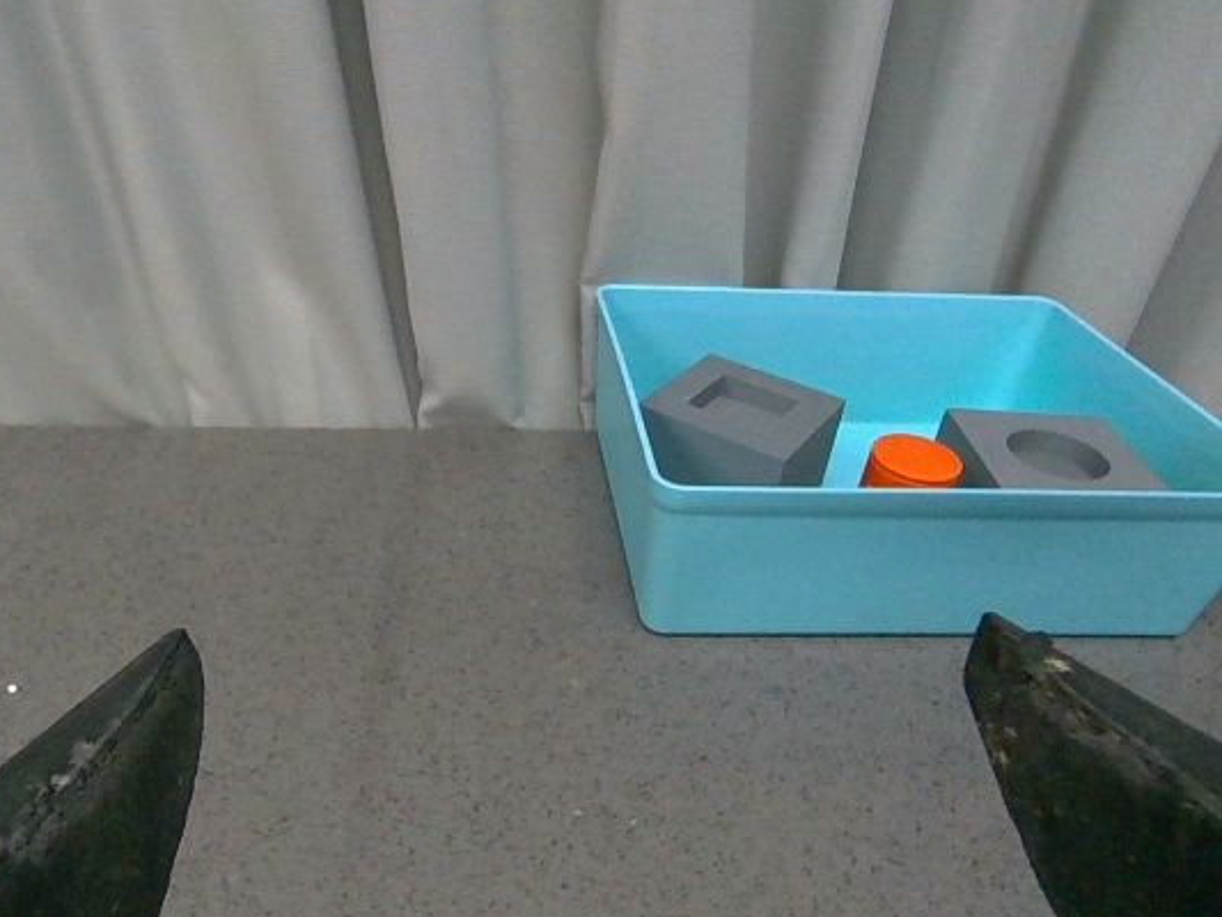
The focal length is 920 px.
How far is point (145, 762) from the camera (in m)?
0.083
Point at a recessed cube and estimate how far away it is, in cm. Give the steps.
Pixel: (730, 422)
Endpoints: (642, 403), (829, 458)
Size in the image = √((829 − 642)² + (458 − 403)²) = 195 px
Real size ≈ 11.5 cm
Depth = focal length × real size ÷ size in the image = 920 × 11.5 ÷ 195 = 54.3 cm
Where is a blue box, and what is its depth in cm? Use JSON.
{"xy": [837, 555], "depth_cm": 44.5}
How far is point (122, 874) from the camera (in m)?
0.080
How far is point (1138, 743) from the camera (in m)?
0.077
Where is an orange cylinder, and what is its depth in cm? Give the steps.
Pixel: (904, 459)
Endpoints: (867, 460), (961, 460)
Size in the image = 961 − 867 = 94 px
Real size ≈ 5.0 cm
Depth = focal length × real size ÷ size in the image = 920 × 5.0 ÷ 94 = 48.9 cm
